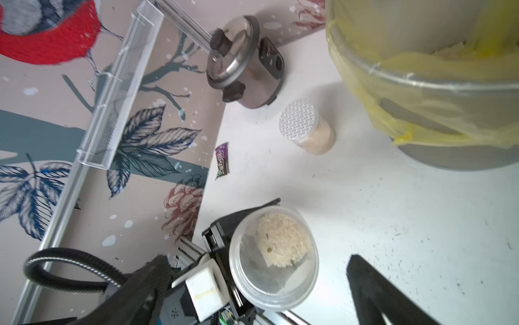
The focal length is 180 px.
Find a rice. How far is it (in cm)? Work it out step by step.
Position in the image: (280, 238)
Edges: (257, 244), (308, 233)
Size in the image = √((308 − 257)² + (244 − 233)²) = 52 px
Physical size ≈ 5.8 cm
Depth = focal length × physical size / size in the image = 180 × 5.8 / 52 = 20.1 cm
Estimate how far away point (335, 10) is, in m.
0.187
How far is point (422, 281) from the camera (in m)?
0.291
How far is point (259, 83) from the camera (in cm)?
52.1
